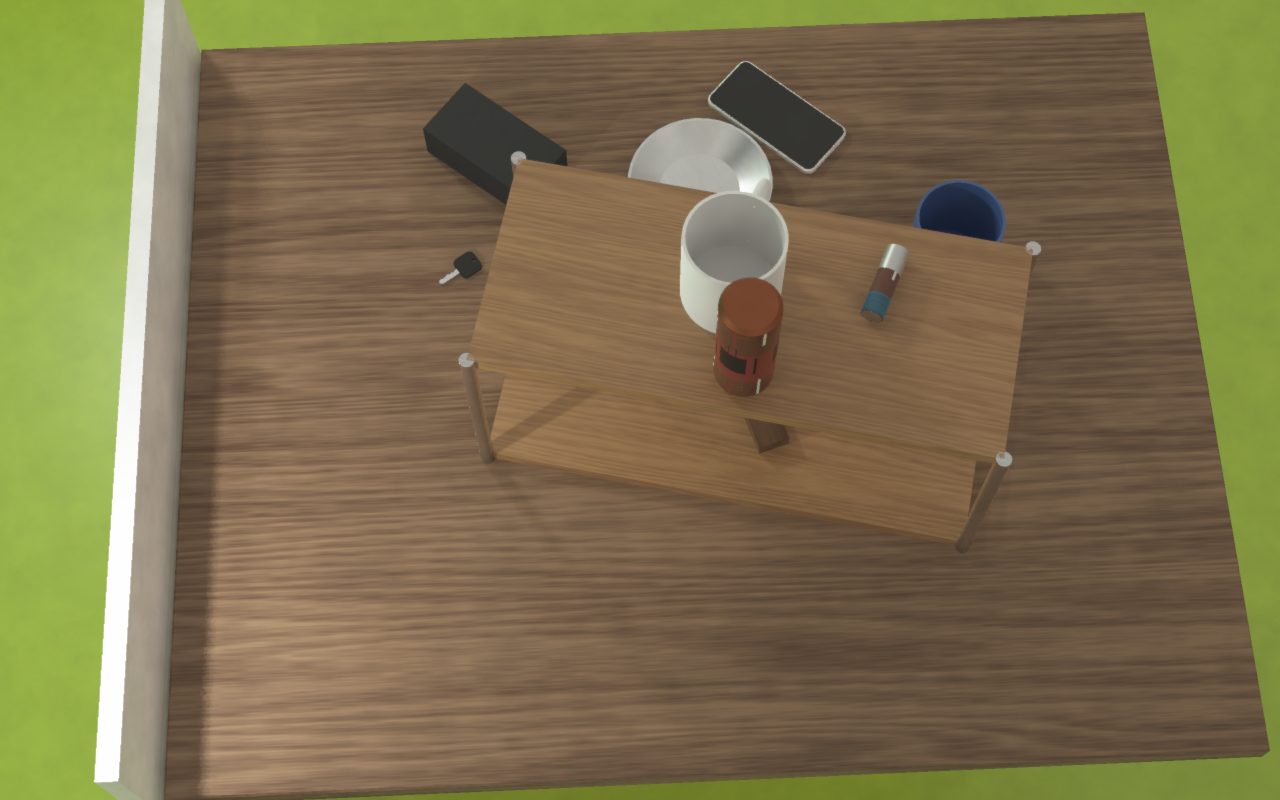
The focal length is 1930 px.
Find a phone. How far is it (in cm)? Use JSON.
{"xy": [776, 117], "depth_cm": 204.7}
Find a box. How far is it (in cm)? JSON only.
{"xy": [485, 141], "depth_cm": 199.1}
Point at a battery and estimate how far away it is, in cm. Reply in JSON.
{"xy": [885, 283], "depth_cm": 169.2}
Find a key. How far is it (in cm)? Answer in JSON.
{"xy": [464, 267], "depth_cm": 198.6}
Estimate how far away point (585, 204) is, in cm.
174.7
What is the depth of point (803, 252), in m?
1.728
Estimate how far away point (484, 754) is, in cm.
179.7
